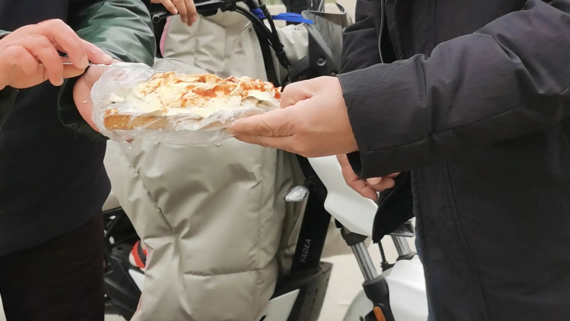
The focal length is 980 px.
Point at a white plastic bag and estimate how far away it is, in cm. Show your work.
Location: (159, 123)
Edge pixels: (91, 95), (276, 106)
Size in pixels = √((276 - 91)² + (106 - 95)²) = 185 px
True size ≈ 24.9 cm
Distance from the camera = focal length × true size / size in pixels = 980 × 24.9 / 185 = 131.9 cm
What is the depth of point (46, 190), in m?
1.443
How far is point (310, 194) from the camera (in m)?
1.934
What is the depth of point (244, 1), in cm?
188.0
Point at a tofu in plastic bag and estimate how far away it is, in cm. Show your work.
Location: (175, 104)
Edge pixels: (93, 106), (280, 101)
Size in pixels = √((280 - 93)² + (106 - 101)²) = 187 px
True size ≈ 25.4 cm
Distance from the camera = focal length × true size / size in pixels = 980 × 25.4 / 187 = 133.1 cm
